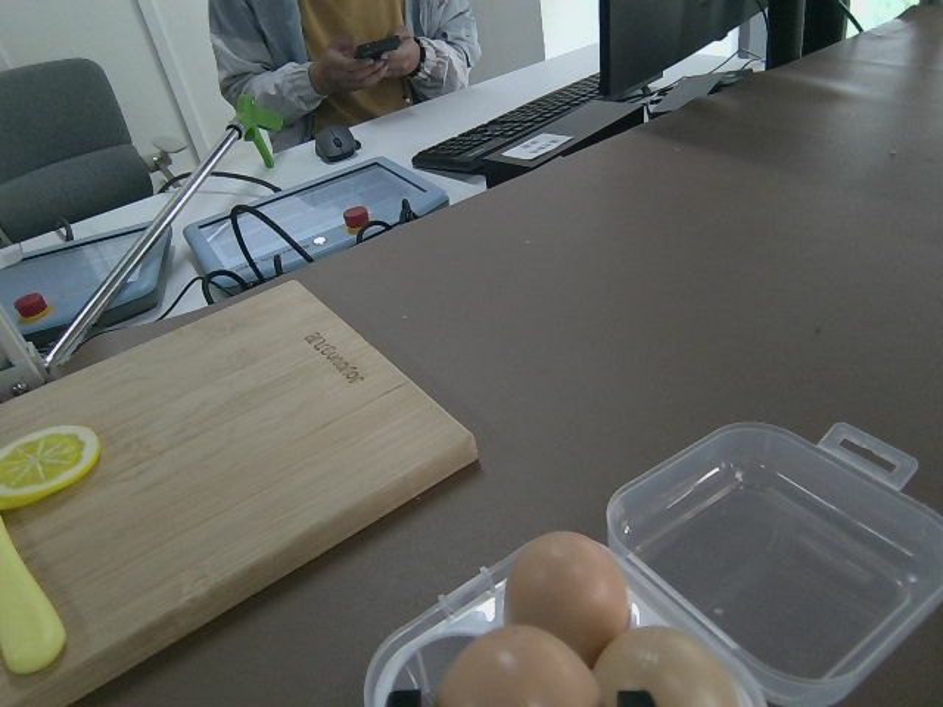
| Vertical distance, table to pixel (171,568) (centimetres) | 1.8 |
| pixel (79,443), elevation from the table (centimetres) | 2.8 |
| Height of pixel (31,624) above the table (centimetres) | 2.7 |
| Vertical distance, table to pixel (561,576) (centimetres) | 5.5 |
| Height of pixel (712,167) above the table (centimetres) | 0.0 |
